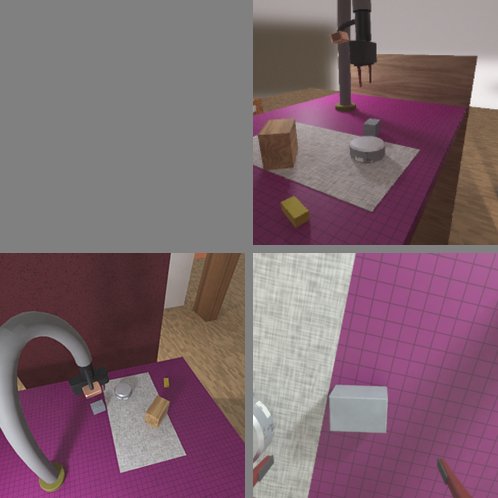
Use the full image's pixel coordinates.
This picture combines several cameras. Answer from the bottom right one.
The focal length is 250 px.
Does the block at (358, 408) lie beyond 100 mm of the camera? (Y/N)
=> Y
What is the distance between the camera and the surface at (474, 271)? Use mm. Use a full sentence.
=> Relative to the camera, the surface at (474, 271) sits at a depth of 244 mm.
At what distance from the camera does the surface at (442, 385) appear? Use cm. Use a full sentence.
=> Relative to the camera, the surface at (442, 385) sits at a depth of 27.5 cm.
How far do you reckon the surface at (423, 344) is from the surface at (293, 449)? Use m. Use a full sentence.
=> The actual distance between the surface at (423, 344) and the surface at (293, 449) is close to 0.198 m.
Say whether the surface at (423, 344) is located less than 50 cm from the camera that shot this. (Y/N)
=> Y
